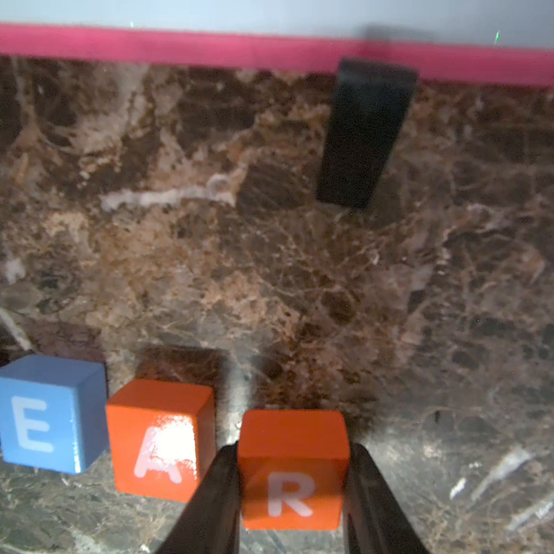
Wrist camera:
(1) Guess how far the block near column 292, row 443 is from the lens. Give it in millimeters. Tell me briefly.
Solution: The distance from the camera to the block near column 292, row 443 is 84 millimeters.
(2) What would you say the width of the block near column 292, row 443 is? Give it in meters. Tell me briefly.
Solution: The width of the block near column 292, row 443 is 0.028 meters.
